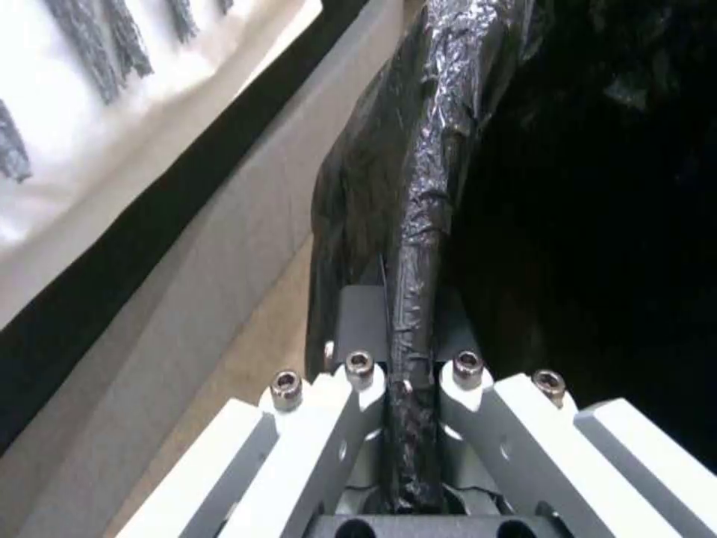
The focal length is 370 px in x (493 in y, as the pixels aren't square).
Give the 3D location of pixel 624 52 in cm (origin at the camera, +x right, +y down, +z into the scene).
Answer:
(11.4, -7.1, 15.6)

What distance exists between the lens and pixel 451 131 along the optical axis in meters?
0.101

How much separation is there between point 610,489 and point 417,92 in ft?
0.284

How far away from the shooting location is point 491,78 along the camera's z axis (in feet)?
0.353

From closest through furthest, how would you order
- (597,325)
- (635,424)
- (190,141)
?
(635,424)
(597,325)
(190,141)

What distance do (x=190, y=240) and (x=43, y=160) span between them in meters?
0.225

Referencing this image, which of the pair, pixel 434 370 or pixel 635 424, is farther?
pixel 434 370

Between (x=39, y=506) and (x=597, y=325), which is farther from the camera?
(x=39, y=506)

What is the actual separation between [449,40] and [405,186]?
36 mm

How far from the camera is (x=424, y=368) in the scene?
0.304 feet

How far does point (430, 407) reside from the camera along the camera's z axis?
0.092 meters

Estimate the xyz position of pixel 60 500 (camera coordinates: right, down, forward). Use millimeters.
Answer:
(-279, 160, 340)

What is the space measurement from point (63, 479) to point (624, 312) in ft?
1.525

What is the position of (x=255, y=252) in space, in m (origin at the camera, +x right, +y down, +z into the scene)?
(-0.151, -0.022, 0.534)

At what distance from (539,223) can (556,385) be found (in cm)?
14.3

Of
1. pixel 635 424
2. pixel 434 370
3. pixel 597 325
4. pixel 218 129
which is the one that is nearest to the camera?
pixel 635 424

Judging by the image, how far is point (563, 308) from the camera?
226 millimetres

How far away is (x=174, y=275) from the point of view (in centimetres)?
40.8

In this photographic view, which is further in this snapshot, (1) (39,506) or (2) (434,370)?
(1) (39,506)

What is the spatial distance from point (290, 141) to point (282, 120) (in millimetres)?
26

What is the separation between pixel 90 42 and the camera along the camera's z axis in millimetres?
208

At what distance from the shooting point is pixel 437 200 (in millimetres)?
98

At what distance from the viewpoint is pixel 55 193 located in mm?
208
